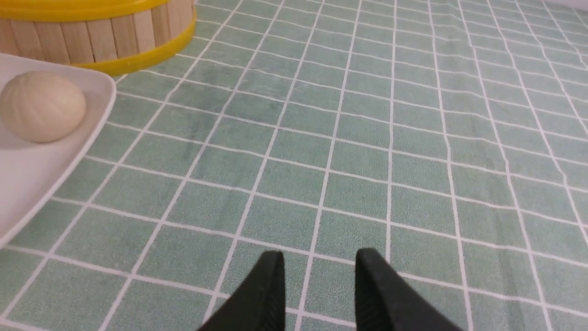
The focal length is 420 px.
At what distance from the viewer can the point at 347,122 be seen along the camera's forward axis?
36.8 centimetres

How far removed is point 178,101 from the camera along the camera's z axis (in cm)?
35.8

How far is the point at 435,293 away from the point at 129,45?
1.032 ft

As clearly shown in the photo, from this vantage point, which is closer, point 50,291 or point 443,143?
point 50,291

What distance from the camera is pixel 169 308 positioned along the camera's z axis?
0.23m

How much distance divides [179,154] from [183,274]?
0.340 ft

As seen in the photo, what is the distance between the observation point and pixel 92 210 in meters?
0.27

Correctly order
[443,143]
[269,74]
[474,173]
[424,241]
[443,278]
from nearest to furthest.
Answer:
[443,278]
[424,241]
[474,173]
[443,143]
[269,74]

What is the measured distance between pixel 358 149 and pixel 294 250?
117mm

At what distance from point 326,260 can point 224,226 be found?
6.9cm

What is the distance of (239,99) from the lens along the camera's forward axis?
1.223 ft

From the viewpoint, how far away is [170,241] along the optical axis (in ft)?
0.84

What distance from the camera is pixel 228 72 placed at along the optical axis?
1.316ft

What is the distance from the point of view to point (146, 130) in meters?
0.33

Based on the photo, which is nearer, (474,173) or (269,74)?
(474,173)

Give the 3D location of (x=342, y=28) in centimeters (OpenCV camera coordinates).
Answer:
(4.7, -17.5, 50.7)

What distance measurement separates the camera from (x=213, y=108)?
358mm

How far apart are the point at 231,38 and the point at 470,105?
0.848 feet

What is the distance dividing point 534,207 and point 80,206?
0.32 m

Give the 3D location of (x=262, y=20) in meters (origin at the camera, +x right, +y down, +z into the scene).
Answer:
(-0.048, -0.181, 0.494)

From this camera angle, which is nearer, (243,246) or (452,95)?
(243,246)

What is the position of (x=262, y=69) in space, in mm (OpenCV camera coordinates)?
(-40, -104, 415)

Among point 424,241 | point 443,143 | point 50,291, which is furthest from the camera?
point 443,143
